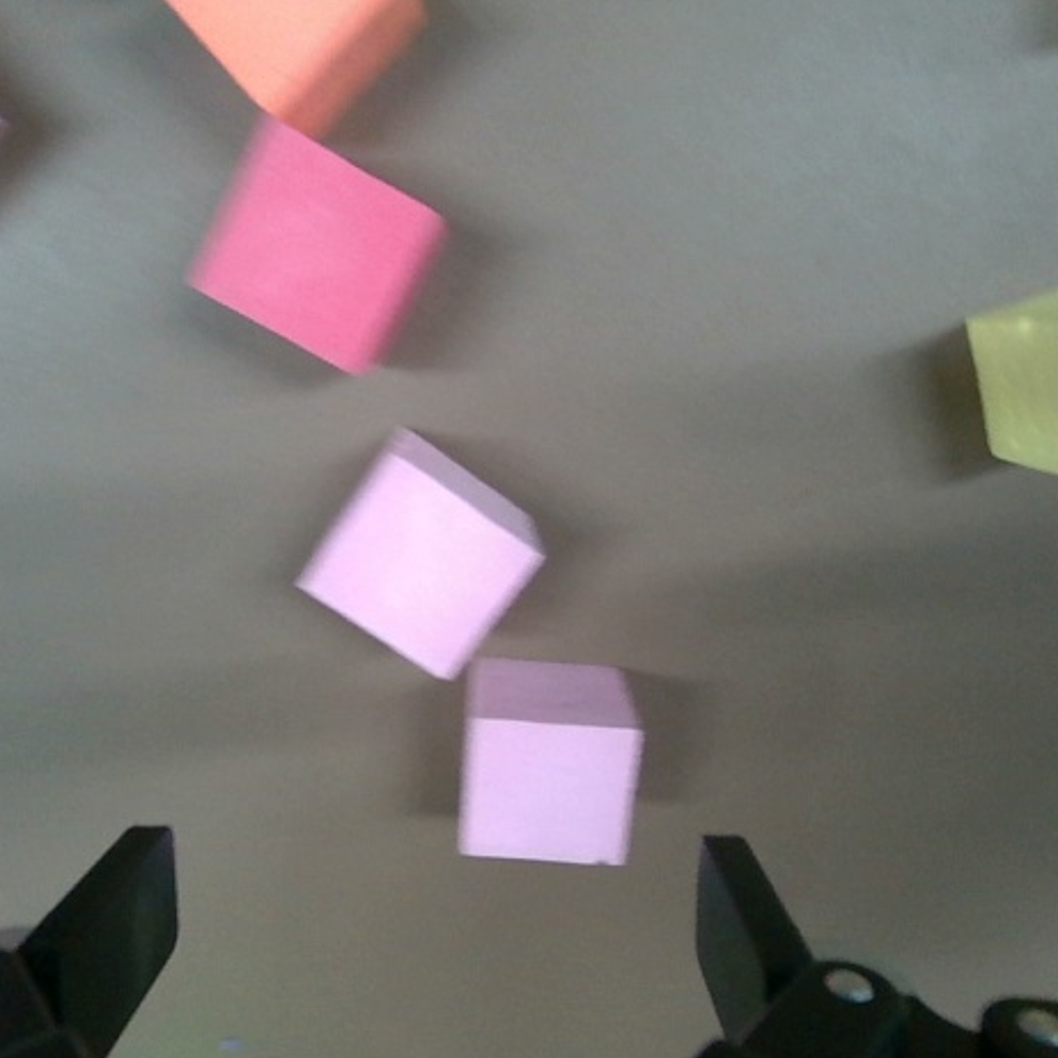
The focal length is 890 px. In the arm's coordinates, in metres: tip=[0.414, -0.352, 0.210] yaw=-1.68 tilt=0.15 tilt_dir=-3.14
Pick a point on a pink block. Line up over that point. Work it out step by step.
Pink block: pixel (428, 556)
Where the gripper would land: (456, 614)
Gap right in the image ~ -0.009 m
Gap up in the image ~ 0.022 m
Image right, in the arm's axes = (cos(yaw), sin(yaw)) = (cos(-1.68), sin(-1.68)) = (-0.109, -0.994)
Image up, in the arm's axes = (-sin(yaw), cos(yaw)) = (0.994, -0.109)
Move = gap right * image right + gap up * image up = -0.009 * (-0.109, -0.994) + 0.022 * (0.994, -0.109) = (0.023, 0.007) m
Target = tip + move = (0.414, -0.352) + (0.023, 0.007) = (0.437, -0.345) m
Length of the move = sqrt(0.023**2 + 0.007**2) = 0.024 m
Lined up before the move (within 0.02 m)? 0.024 >= 0.02, so no
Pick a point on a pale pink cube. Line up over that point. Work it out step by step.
Pale pink cube: pixel (556, 740)
Where the gripper would land: (456, 614)
Gap right in the image ~ 0.036 m
Gap up in the image ~ -0.049 m
Image right, in the arm's axes = (cos(yaw), sin(yaw)) = (cos(-1.68), sin(-1.68)) = (-0.109, -0.994)
Image up, in the arm's axes = (-sin(yaw), cos(yaw)) = (0.994, -0.109)
Move = gap right * image right + gap up * image up = 0.036 * (-0.109, -0.994) + (-0.049) * (0.994, -0.109) = (-0.053, -0.030) m
Target = tip + move = (0.414, -0.352) + (-0.053, -0.030) = (0.361, -0.382) m
Length of the move = sqrt((-0.053)**2 + (-0.030)**2) = 0.061 m
Lined up before the move (within 0.02 m)? 0.061 >= 0.02, so no
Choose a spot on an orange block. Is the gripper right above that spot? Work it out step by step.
Orange block: pixel (306, 47)
Where the gripper would land: (456, 614)
Gap right in the image ~ -0.040 m
Gap up in the image ~ 0.185 m
Image right, in the arm's axes = (cos(yaw), sin(yaw)) = (cos(-1.68), sin(-1.68)) = (-0.109, -0.994)
Image up, in the arm's axes = (-sin(yaw), cos(yaw)) = (0.994, -0.109)
Move = gap right * image right + gap up * image up = -0.040 * (-0.109, -0.994) + 0.185 * (0.994, -0.109) = (0.188, 0.020) m
Target = tip + move = (0.414, -0.352) + (0.188, 0.020) = (0.602, -0.332) m
Length of the move = sqrt(0.188**2 + 0.020**2) = 0.189 m
Lined up (within 0.02 m)? 0.189 >= 0.02, so no
